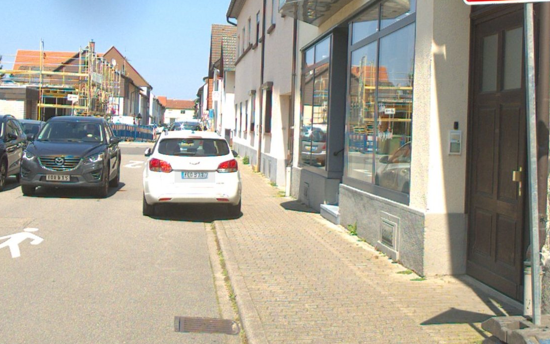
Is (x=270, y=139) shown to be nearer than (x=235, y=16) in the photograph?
Yes

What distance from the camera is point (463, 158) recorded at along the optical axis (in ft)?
27.9

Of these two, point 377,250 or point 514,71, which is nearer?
point 514,71

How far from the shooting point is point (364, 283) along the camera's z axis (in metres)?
8.18

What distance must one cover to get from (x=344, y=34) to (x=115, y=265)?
22.8 feet

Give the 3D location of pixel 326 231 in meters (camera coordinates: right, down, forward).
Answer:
(0.78, 0.85, 12.29)

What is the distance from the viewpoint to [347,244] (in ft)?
35.3

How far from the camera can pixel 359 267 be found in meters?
9.13

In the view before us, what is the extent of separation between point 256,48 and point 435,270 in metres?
22.9

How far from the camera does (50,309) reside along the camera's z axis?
6.75 metres

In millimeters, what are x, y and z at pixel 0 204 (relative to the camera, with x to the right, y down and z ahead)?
(-5170, 596, 14882)

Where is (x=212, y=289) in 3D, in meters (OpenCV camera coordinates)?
(-0.62, 1.11, 8.02)

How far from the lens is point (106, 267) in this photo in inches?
353

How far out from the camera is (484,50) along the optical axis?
8.30 meters

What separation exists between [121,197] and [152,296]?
33.3 ft

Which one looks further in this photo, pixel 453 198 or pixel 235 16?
pixel 235 16

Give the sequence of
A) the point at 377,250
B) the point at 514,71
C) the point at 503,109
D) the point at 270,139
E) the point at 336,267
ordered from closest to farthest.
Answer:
the point at 503,109, the point at 514,71, the point at 336,267, the point at 377,250, the point at 270,139

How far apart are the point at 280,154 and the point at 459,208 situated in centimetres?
1412

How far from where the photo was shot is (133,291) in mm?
7713

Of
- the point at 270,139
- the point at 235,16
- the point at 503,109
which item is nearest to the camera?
the point at 503,109

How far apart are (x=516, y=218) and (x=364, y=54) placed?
5.86 meters

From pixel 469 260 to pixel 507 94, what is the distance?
1.80 m

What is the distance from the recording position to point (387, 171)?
11.6 metres
